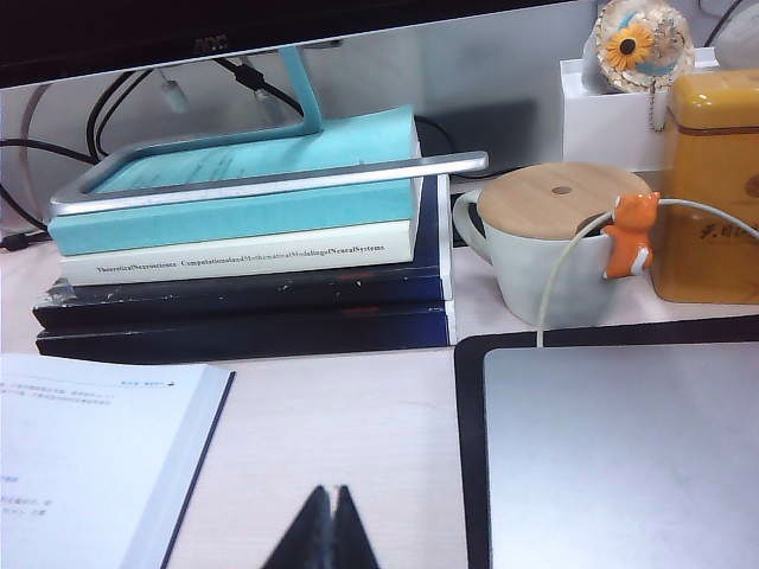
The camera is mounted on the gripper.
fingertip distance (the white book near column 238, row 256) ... 0.29 metres
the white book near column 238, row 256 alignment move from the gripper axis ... 0.10 metres left and 0.09 metres down
